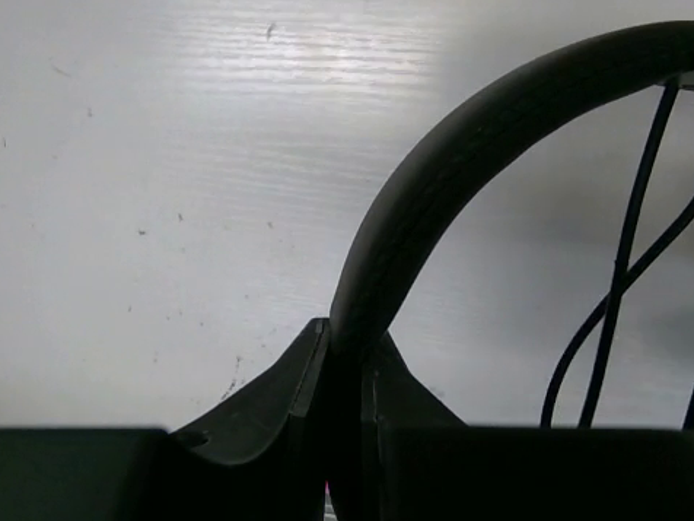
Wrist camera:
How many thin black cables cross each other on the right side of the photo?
Two cables

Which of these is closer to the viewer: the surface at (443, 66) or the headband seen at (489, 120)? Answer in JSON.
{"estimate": "headband seen at (489, 120)"}

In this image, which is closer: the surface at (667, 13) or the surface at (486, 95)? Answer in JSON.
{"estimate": "surface at (486, 95)"}

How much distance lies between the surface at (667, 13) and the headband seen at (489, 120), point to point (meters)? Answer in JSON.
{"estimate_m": 0.203}

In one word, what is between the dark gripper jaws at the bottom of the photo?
Band

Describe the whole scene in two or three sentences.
A thick, dark, curved band with stitching along it arches from the dark gripper at the bottom up to the right edge. Thin black cables run on the right, inside the curve. Behind everything is a pale surface with faint wood-like grain and small dark scuffs.

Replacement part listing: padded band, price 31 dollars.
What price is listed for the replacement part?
The listed price is 31 dollars.

